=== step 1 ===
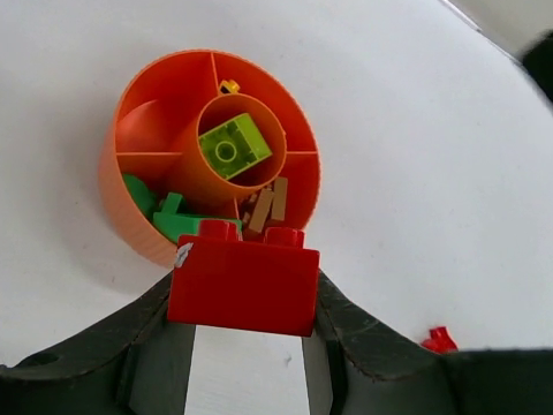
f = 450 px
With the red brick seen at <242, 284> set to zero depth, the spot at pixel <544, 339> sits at 48 centimetres.
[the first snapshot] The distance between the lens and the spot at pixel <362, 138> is 50 centimetres.
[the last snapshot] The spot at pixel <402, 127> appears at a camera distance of 53 centimetres.
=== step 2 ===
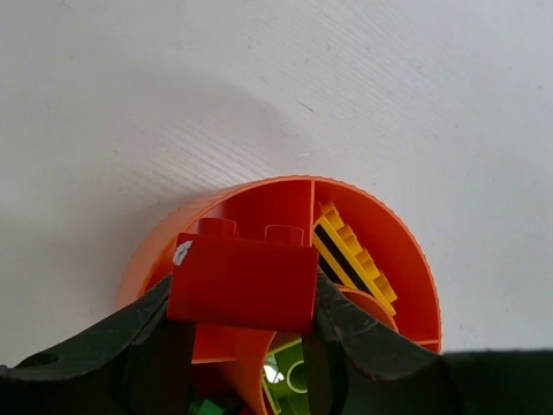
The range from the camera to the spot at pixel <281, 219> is 20 centimetres.
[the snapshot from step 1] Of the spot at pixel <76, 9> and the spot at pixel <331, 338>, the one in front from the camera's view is the spot at pixel <331, 338>.
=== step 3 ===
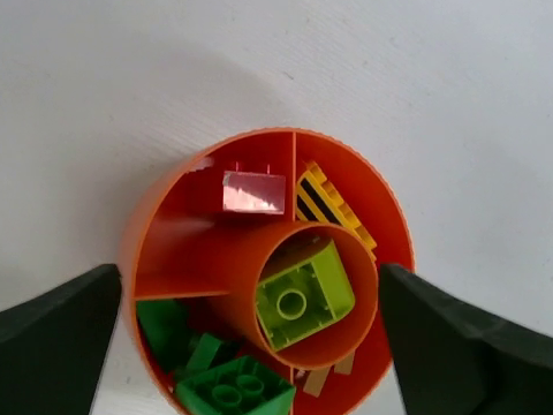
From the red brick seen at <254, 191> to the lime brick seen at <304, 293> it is 5 centimetres.
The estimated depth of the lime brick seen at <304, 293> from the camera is 20 centimetres.
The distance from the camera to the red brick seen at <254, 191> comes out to 20 centimetres.
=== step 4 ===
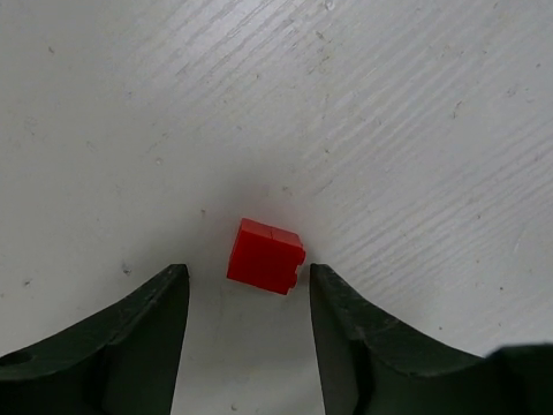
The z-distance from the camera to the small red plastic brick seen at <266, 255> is 13 centimetres.
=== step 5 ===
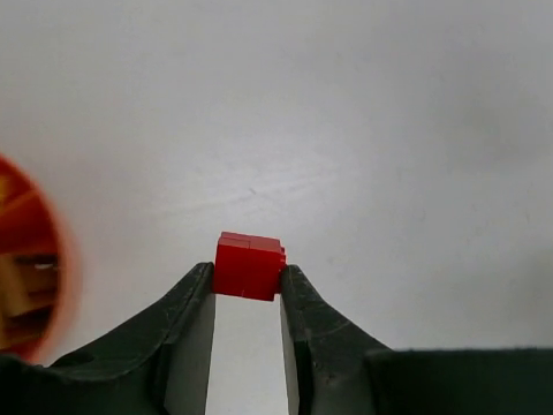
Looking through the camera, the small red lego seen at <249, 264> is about 14 centimetres away.
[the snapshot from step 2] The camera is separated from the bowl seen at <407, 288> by 22 centimetres.
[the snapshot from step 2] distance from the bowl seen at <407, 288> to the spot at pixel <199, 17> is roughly 19 centimetres
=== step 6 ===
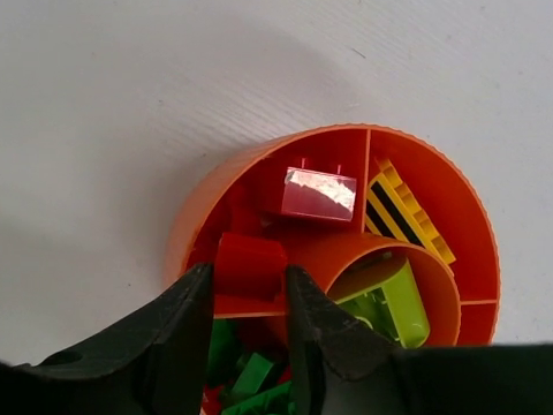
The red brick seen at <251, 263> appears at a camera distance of 15 centimetres.
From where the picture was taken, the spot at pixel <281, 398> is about 18 centimetres away.
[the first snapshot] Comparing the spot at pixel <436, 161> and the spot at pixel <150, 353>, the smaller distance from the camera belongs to the spot at pixel <150, 353>.
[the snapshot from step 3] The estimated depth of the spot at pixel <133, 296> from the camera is 18 centimetres.
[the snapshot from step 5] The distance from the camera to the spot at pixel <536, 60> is 46 centimetres.
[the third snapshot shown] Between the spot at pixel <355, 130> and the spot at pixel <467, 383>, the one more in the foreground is the spot at pixel <467, 383>.
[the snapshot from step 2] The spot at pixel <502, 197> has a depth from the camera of 37 centimetres.
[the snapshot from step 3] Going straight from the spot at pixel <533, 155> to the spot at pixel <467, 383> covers 41 centimetres.
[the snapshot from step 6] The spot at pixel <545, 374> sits 3 centimetres from the camera.
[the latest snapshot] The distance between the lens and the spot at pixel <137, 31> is 23 centimetres.
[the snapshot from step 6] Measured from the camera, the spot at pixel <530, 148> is 33 centimetres away.
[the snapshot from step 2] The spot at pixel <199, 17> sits 27 centimetres from the camera.
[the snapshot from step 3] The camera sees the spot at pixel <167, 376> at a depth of 21 centimetres.
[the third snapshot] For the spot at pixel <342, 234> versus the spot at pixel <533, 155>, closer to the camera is the spot at pixel <342, 234>.
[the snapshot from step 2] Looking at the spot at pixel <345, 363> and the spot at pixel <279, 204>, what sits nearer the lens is the spot at pixel <345, 363>.
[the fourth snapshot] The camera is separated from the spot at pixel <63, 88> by 13 centimetres.
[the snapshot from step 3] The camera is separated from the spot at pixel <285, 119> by 31 centimetres.
